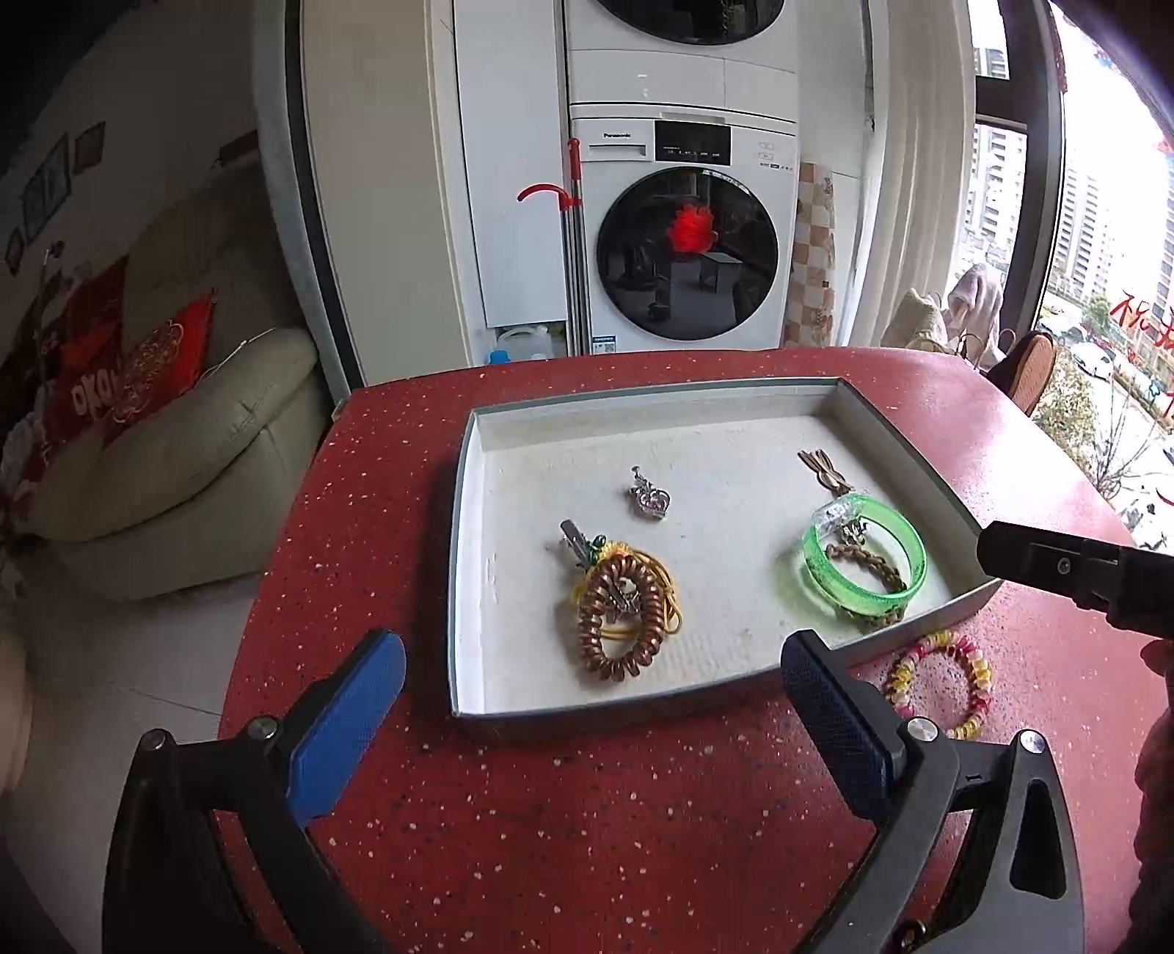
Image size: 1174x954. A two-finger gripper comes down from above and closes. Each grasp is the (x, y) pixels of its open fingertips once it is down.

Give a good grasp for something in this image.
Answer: [[620, 484], [681, 522]]

